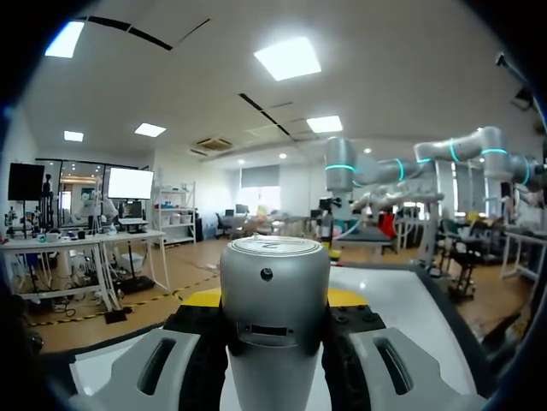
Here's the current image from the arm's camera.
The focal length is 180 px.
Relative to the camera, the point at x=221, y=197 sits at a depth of five hundred ninety-two centimetres.
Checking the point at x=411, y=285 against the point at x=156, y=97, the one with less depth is the point at x=411, y=285.
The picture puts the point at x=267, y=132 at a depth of three hundred sixty-one centimetres.
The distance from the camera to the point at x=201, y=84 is one hundred eighty-one centimetres.
